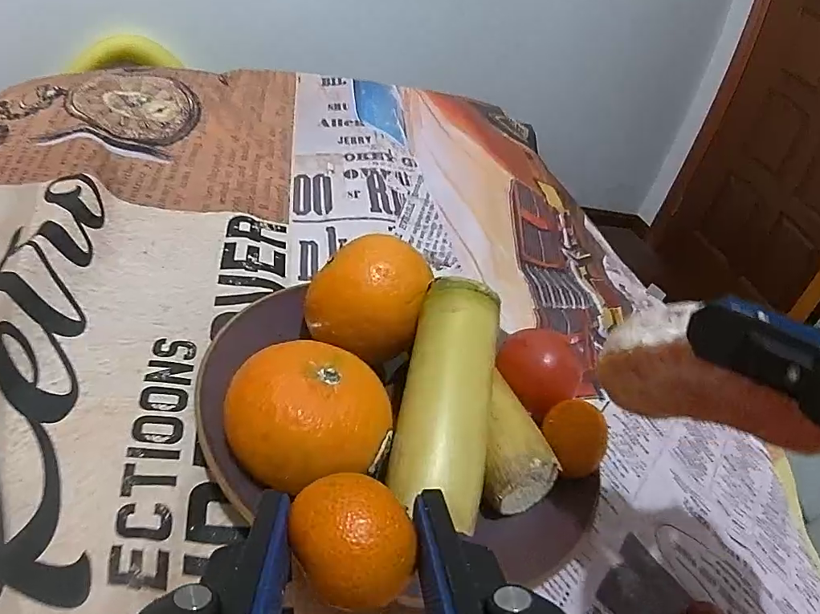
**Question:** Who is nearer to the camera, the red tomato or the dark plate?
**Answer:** the dark plate

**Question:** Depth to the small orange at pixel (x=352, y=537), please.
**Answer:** 10.3 cm

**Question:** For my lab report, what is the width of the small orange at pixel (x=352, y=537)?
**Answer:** 2.6 cm

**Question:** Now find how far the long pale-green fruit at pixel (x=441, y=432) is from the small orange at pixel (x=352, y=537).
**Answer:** 8.3 cm

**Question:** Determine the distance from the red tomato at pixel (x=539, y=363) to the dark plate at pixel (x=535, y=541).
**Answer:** 8.7 cm

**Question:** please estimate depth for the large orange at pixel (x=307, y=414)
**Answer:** 16.8 cm

